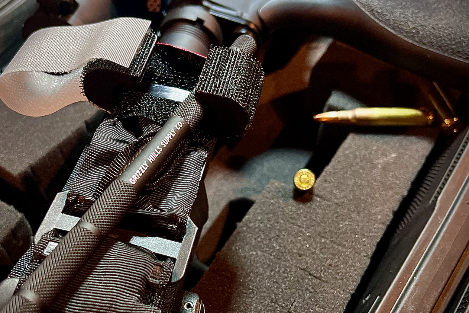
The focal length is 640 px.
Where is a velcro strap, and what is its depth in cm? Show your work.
Location: (67, 63)
Edges: (0, 97), (148, 20)
Span in pixels = √((148 - 0)² + (97 - 20)²) = 167 px
True span ≈ 6.2 cm
Depth = focal length × true span / span in pixels = 640 × 6.2 / 167 = 23.8 cm
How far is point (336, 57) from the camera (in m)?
0.329
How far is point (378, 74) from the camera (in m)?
0.312
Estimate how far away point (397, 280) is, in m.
0.231
